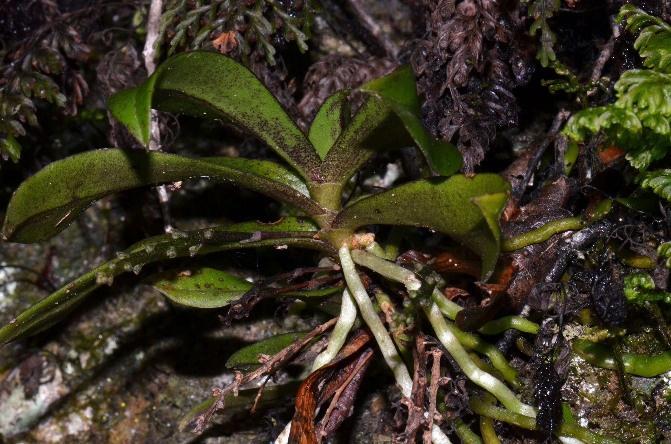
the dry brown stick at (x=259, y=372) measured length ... 3.4 centimeters
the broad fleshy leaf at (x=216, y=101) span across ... 1.1 centimeters
